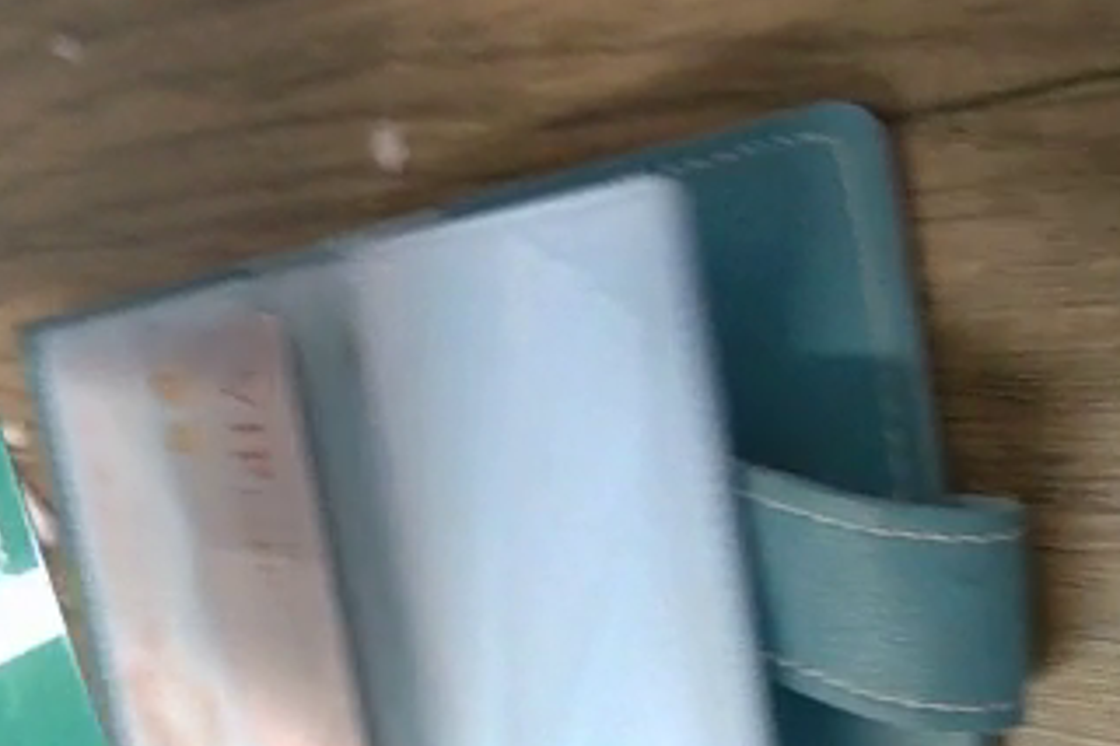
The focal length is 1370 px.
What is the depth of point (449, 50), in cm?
17.2
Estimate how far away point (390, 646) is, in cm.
17.8
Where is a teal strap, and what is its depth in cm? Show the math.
Location: (890, 607)
Edge pixels: (757, 588), (1027, 623)
Size in the image = √((1027 - 757)² + (623 - 588)²) = 272 px
Actual size ≈ 2.5 cm
Depth = focal length × actual size / size in the image = 1370 × 2.5 / 272 = 12.6 cm
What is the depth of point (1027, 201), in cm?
13.0
